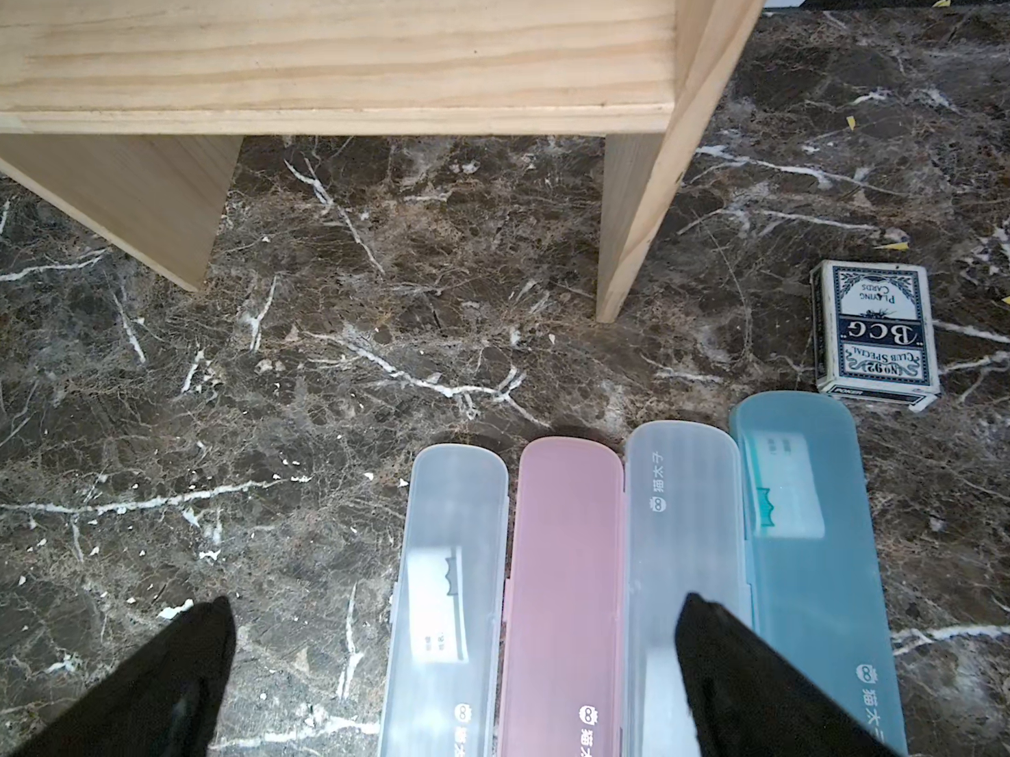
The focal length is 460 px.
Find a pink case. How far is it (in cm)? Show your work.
Position in the image: (562, 684)
Opposite edges: (505, 596), (622, 599)
Apparent size = sqrt((622 - 505)^2 + (599 - 596)^2) = 117 px
Real size ≈ 7.9 cm
Depth = focal length * real size / apparent size = 460 * 7.9 / 117 = 31.1 cm
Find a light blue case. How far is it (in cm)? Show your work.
Position in the image: (813, 567)
Opposite edges: (751, 586), (878, 566)
Apparent size = sqrt((878 - 751)^2 + (586 - 566)^2) = 129 px
Real size ≈ 7.8 cm
Depth = focal length * real size / apparent size = 460 * 7.8 / 129 = 27.8 cm
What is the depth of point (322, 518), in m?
0.37
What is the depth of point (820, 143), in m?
0.39
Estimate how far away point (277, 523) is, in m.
0.38
